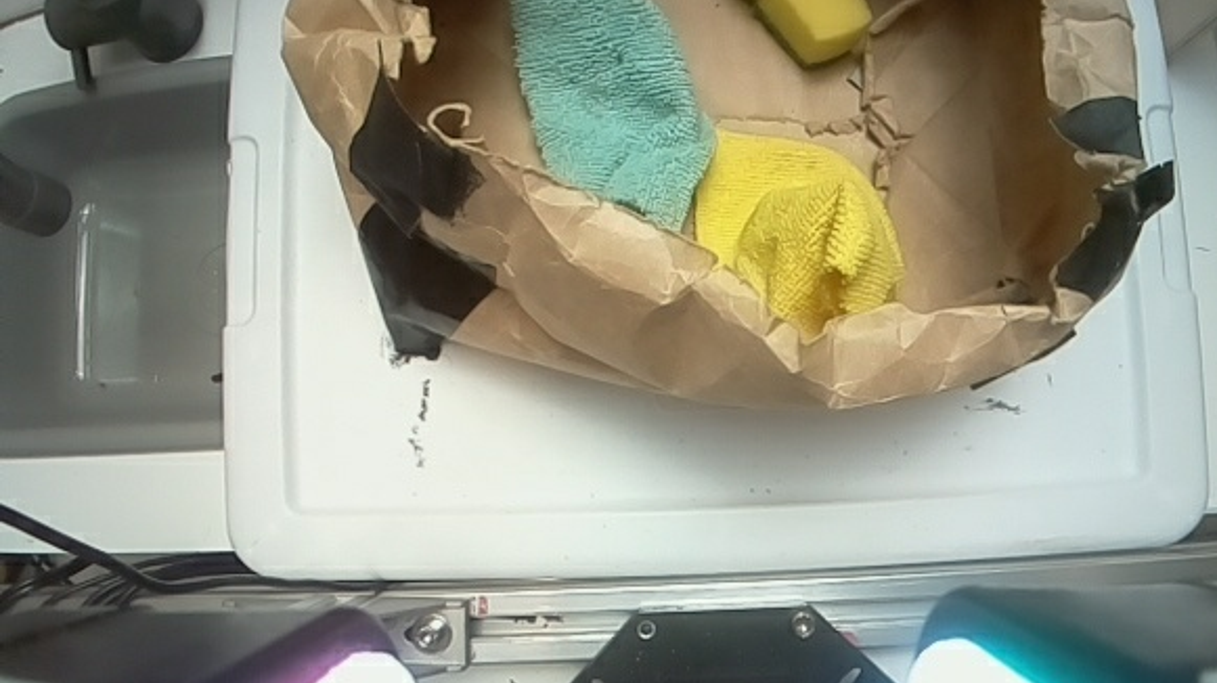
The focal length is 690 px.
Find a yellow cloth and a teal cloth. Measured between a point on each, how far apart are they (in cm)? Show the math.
Yellow cloth: at (788, 214), depth ~ 24.1 cm
Teal cloth: at (621, 124), depth ~ 27.7 cm
Offset in the image plane ~ 7.6 cm
Depth offset = 27.7 - 24.1 = 3.6 cm
Total distance = sqrt(offset in the image plane**2 + depth offset**2) = sqrt(7.6**2 + 3.6**2) = 8.4 cm
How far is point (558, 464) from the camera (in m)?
0.281
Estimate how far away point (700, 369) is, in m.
0.189
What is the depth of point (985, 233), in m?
0.280
